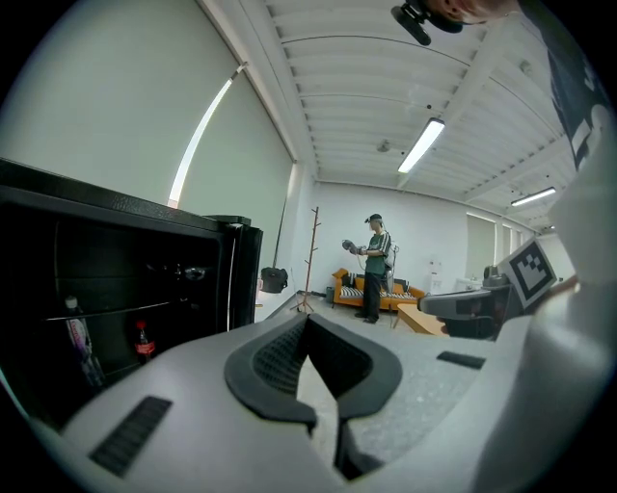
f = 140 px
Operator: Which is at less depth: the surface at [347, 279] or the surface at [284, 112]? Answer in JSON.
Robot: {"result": "surface at [284, 112]"}
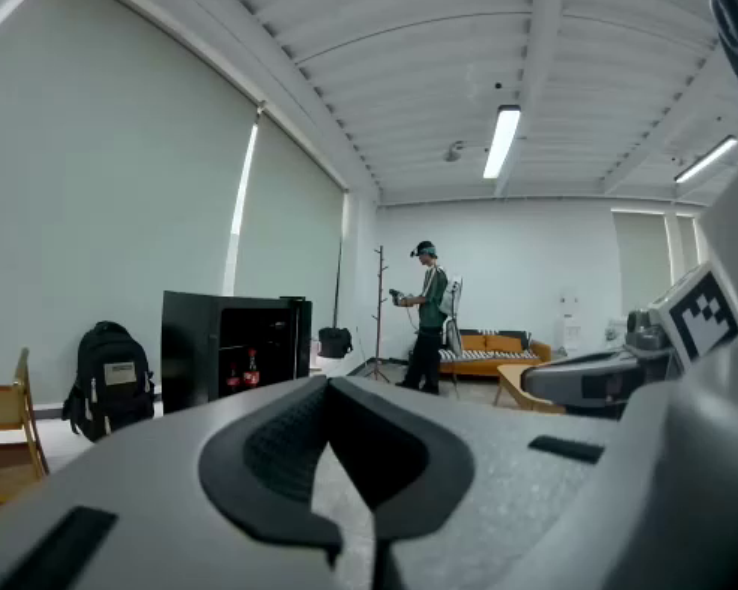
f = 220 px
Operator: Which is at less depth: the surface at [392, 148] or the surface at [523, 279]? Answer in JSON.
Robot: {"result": "surface at [392, 148]"}
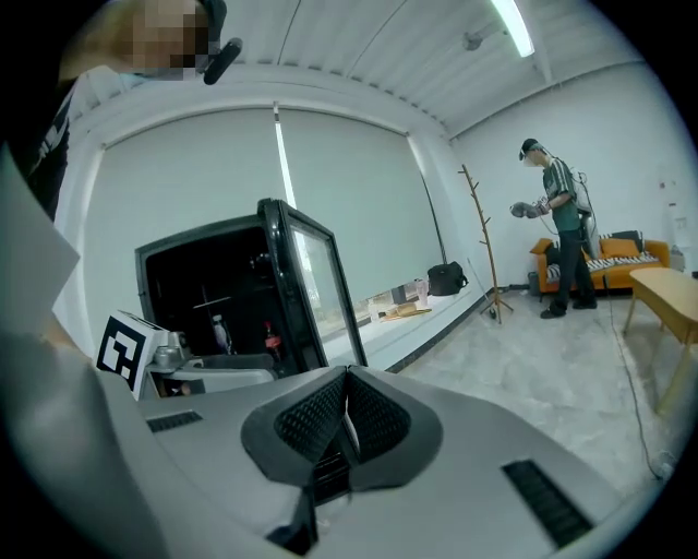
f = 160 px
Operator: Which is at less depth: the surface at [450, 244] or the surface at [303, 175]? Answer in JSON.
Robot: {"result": "surface at [303, 175]"}
